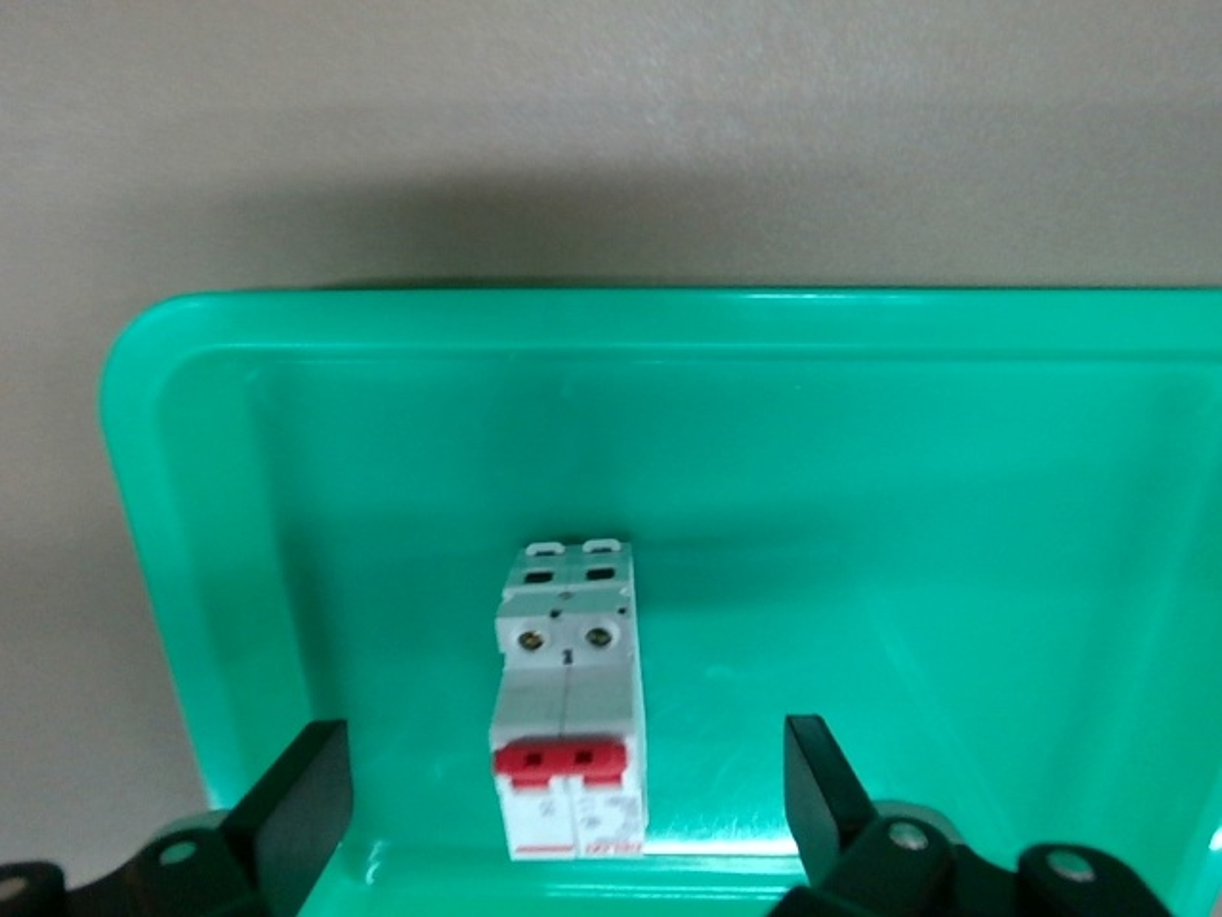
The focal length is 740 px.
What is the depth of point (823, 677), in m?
0.247
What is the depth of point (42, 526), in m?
0.232
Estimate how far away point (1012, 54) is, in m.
0.176
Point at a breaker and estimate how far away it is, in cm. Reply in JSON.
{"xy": [566, 671], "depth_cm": 19.2}
